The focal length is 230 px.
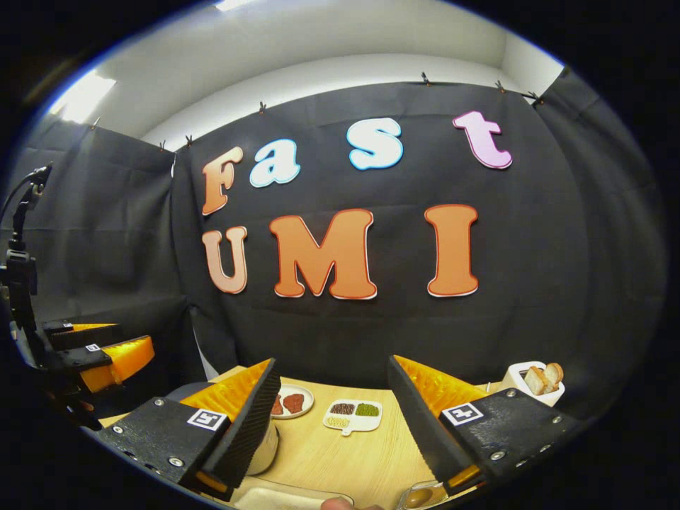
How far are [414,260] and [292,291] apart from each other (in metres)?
0.427

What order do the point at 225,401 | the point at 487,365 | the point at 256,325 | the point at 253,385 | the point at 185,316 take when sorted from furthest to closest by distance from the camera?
the point at 185,316 > the point at 256,325 > the point at 487,365 > the point at 253,385 > the point at 225,401

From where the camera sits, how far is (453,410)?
6.7 cm

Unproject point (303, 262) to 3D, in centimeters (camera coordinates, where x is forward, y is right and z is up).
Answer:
(76.3, -12.3, -2.8)

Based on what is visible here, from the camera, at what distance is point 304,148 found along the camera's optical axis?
766mm

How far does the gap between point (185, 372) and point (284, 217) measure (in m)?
1.252

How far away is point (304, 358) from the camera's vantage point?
0.777m

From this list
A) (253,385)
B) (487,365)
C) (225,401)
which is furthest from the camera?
(487,365)

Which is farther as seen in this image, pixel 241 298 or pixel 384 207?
pixel 241 298

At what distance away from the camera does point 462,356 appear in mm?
611

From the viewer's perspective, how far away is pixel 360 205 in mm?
714

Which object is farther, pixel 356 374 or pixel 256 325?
pixel 256 325

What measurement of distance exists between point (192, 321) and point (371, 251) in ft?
3.296

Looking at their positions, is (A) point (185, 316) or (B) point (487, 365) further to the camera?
(A) point (185, 316)

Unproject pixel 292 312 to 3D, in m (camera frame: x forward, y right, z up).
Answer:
(0.785, -0.171, -0.236)

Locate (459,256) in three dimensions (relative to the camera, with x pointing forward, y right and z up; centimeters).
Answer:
(62.9, 36.4, -0.4)

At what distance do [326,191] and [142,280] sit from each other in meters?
1.007

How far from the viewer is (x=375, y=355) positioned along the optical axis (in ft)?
2.300

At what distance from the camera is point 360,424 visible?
1.451ft

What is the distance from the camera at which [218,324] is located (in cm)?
91.0

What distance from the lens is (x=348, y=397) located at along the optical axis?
0.607 meters

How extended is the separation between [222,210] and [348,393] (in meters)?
0.939

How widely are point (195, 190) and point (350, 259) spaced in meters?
0.837
